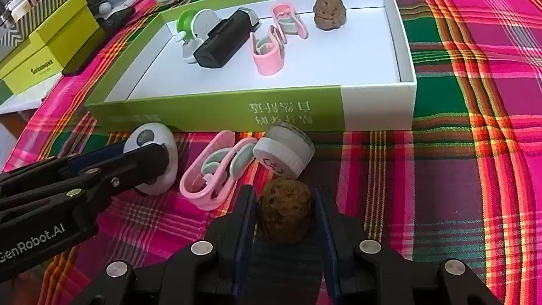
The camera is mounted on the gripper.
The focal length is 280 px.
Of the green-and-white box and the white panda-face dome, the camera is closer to the green-and-white box.
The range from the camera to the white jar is 13cm.
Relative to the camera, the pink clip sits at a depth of 14cm.
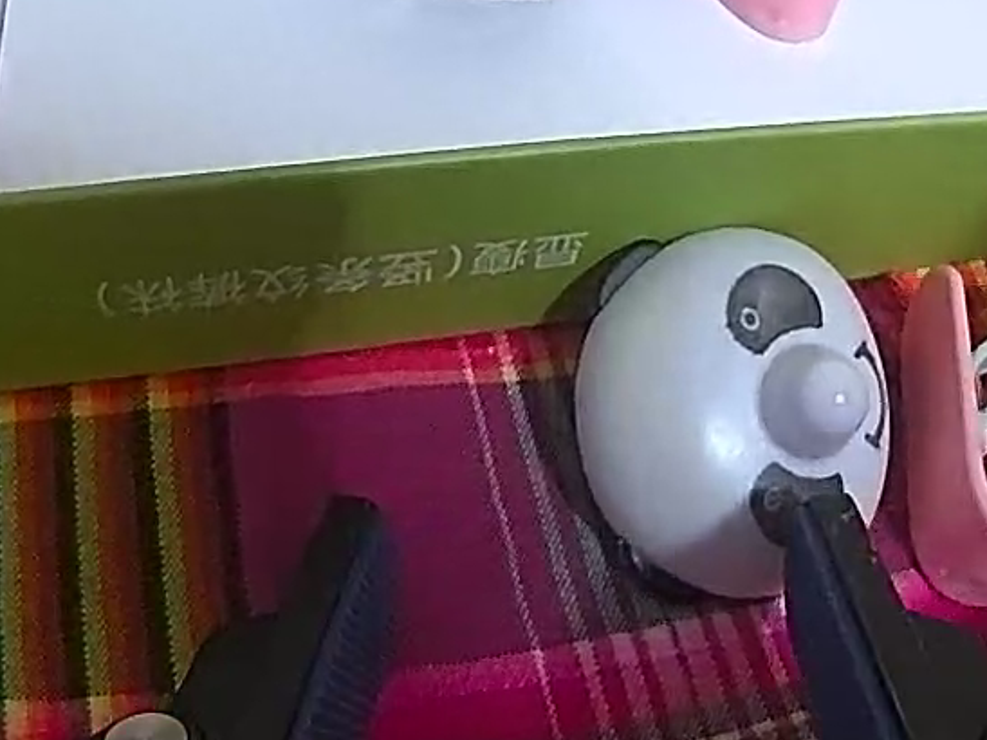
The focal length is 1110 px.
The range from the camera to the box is 12cm.
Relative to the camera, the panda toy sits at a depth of 12cm.
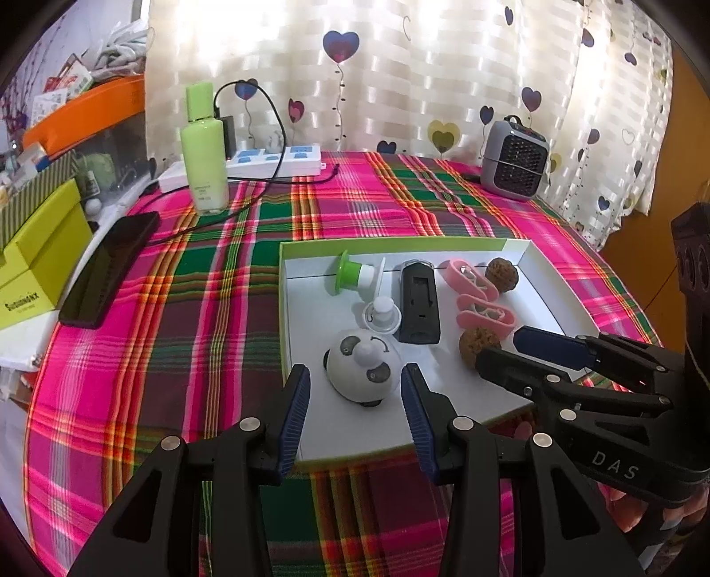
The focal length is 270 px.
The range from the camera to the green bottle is 22cm.
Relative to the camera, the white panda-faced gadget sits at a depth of 14cm.
